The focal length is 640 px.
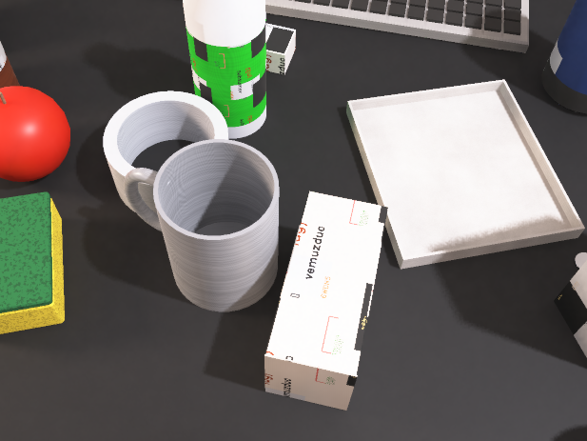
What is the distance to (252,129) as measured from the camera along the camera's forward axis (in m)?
0.569

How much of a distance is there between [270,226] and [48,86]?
1.002 ft

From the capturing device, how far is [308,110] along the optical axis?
0.591 metres

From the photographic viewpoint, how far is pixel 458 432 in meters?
0.431

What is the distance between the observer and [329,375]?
1.284 feet

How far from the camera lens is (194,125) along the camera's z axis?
54.6cm

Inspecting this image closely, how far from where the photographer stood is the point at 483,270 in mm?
502

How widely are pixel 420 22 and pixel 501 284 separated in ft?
0.943

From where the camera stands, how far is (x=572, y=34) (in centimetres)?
55.2

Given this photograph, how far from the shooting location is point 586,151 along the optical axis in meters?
0.573

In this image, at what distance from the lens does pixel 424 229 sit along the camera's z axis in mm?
519

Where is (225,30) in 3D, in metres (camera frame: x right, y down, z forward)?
(-0.049, -0.138, 0.472)

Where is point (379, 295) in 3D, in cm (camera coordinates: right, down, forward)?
(6.5, 5.7, 48.7)

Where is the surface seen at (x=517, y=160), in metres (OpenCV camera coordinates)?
(0.194, -0.052, 0.561)

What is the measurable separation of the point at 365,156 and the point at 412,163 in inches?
1.65
